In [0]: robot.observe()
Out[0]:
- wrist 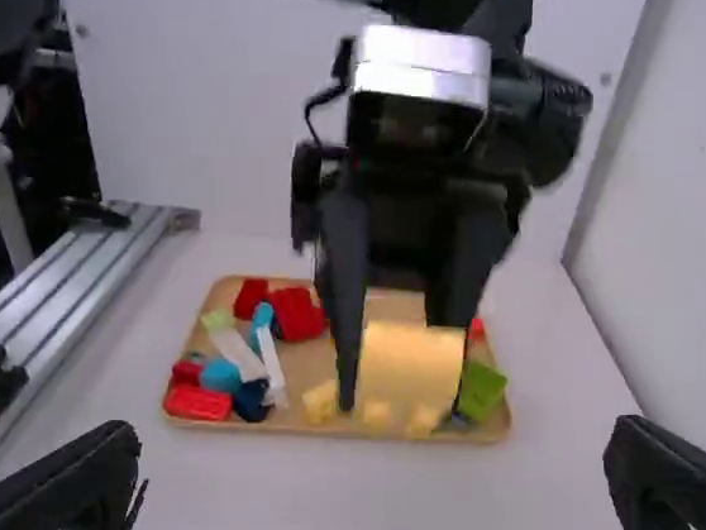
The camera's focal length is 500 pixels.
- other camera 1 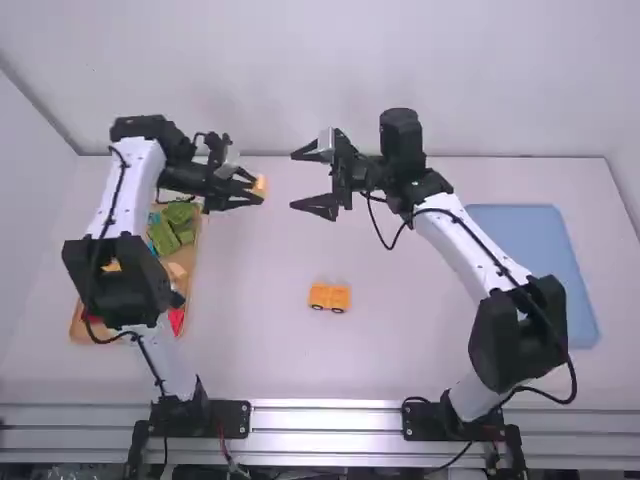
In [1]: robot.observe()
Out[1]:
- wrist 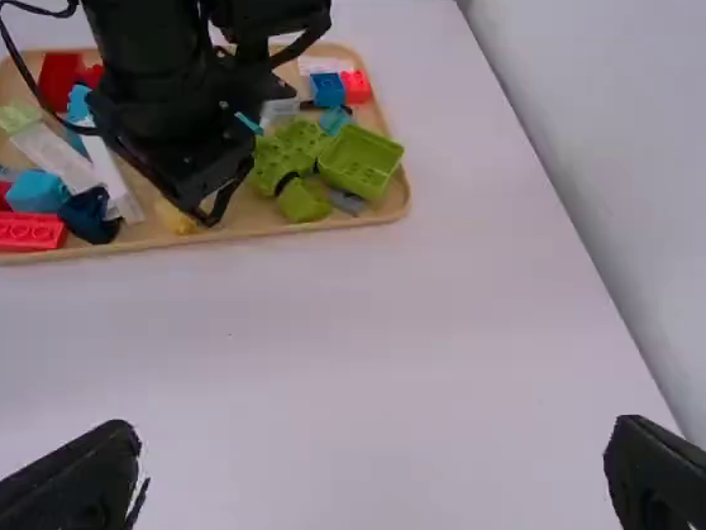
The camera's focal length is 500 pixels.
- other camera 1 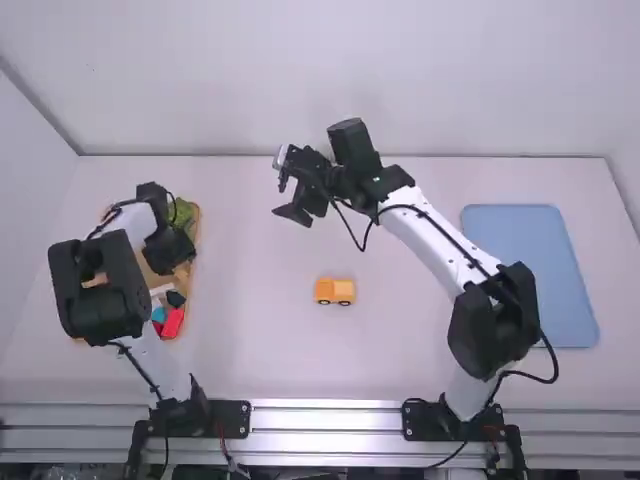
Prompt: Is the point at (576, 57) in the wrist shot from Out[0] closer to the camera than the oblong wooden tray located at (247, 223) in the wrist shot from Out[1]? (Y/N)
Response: N.

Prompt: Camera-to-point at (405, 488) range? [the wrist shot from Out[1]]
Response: 0.345 m.

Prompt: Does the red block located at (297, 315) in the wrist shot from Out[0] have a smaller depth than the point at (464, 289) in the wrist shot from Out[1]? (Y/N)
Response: N.

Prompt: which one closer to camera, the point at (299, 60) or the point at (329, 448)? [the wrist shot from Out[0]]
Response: The point at (329, 448).

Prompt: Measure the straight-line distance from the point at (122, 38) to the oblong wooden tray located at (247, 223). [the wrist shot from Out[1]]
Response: 0.212 m.

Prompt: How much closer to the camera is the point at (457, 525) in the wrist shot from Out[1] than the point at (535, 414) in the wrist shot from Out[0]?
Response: 0.226 m.

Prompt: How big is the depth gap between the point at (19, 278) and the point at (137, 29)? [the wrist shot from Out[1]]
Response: 0.146 m.

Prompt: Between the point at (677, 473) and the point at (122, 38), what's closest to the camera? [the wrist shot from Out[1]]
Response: The point at (677, 473).

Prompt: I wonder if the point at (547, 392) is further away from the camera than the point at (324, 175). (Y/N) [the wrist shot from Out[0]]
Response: Y.

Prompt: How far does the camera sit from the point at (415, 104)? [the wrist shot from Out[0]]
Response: 0.152 m.

